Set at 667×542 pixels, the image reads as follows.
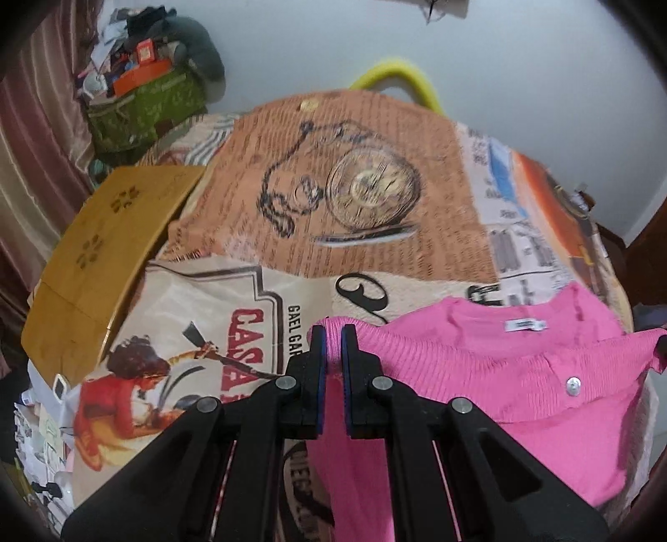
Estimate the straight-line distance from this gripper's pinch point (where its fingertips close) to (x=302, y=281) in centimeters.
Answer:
16.4

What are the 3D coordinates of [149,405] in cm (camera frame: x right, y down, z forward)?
(-16.3, 12.0, 15.7)

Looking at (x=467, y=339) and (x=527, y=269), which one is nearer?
(x=467, y=339)

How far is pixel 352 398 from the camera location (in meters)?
0.072

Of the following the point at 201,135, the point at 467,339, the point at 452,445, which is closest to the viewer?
the point at 452,445

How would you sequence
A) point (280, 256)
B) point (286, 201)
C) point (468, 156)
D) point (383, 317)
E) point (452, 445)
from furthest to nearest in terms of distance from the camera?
point (468, 156) > point (286, 201) > point (280, 256) > point (383, 317) > point (452, 445)

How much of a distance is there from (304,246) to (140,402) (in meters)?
0.252

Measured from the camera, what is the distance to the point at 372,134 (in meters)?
0.360

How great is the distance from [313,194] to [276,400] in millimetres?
309

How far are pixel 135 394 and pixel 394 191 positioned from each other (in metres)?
0.372

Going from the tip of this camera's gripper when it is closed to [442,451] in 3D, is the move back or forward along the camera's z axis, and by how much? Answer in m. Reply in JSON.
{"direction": "back", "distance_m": 0.074}

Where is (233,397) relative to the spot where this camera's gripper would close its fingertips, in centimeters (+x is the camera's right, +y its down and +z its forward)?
(-8.7, 7.7, 5.9)

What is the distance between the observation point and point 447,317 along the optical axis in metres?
0.205

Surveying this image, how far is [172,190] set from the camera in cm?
39.2

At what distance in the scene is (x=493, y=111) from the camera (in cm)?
86.1

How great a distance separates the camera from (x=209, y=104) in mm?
1077

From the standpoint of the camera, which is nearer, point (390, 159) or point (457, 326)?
point (457, 326)

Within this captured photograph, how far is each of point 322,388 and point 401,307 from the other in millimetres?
166

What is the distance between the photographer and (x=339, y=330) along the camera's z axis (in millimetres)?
123

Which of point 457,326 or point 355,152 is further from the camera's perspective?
point 355,152

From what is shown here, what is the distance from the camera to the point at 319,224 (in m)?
0.325

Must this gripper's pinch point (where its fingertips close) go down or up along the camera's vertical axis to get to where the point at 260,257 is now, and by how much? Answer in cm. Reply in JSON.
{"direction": "up", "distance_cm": 4.9}

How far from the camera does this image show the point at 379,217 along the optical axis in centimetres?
31.3

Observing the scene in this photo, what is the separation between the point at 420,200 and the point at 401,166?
68 millimetres

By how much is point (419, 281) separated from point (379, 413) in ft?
0.676

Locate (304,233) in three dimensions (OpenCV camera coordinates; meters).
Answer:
(-0.037, -0.044, 0.315)

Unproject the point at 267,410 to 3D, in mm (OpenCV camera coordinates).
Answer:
(-19, 40, 63)
